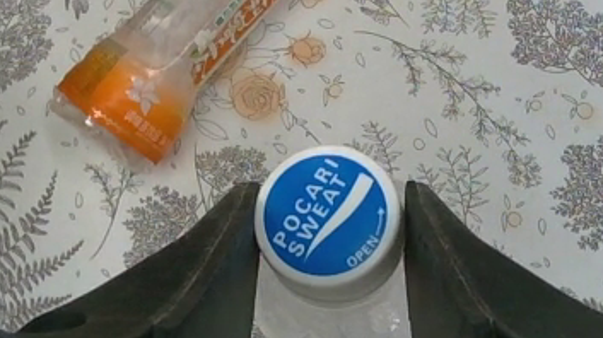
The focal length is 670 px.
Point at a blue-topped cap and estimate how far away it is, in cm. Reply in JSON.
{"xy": [328, 203], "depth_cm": 13.1}
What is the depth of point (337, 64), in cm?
37.9
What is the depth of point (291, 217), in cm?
13.0
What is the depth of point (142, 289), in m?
0.087
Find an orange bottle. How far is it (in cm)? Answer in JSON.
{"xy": [130, 89], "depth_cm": 30.9}
